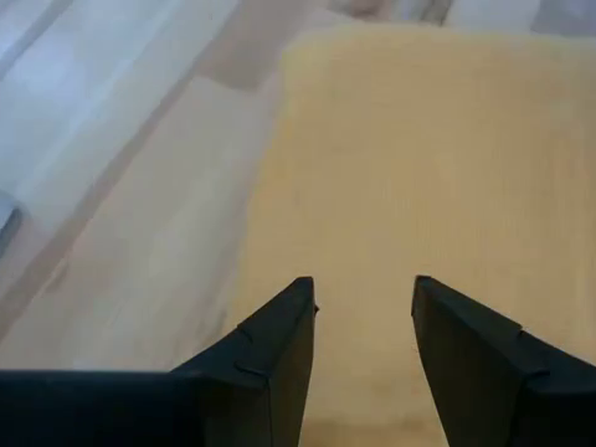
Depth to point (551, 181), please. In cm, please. Somewhere near 20.5 cm.
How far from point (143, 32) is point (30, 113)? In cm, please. ~8.8 cm
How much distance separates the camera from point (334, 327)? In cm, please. Approximately 19.0 cm.
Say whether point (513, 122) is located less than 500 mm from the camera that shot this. Yes.
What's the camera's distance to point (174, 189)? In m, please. 0.229 m from the camera.
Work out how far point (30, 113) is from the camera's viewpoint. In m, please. Estimated at 0.256 m.
